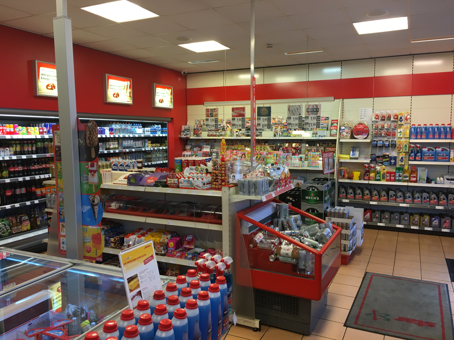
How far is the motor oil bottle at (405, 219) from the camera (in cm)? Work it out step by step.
Edges: (404, 211), (404, 225)
True span ~ 22.8 cm
Apparent span = 225 - 211 = 14 px
Focal length ~ 380 px
Distance = focal length * true span / apparent span = 380 * 22.8 / 14 = 618.9 cm
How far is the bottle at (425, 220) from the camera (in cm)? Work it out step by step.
Edges: (424, 212), (424, 226)
True span ~ 23.4 cm
Apparent span = 226 - 212 = 14 px
Distance = focal length * true span / apparent span = 380 * 23.4 / 14 = 635.1 cm
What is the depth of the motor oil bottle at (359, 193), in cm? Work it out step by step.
Edges: (359, 186), (358, 200)
True span ~ 24.8 cm
Apparent span = sqrt((359 - 358)**2 + (200 - 186)**2) = 14 px
Distance = focal length * true span / apparent span = 380 * 24.8 / 14 = 673.1 cm
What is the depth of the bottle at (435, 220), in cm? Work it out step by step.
Edges: (434, 213), (434, 227)
True span ~ 23.0 cm
Apparent span = 227 - 213 = 14 px
Distance = focal length * true span / apparent span = 380 * 23.0 / 14 = 624.3 cm
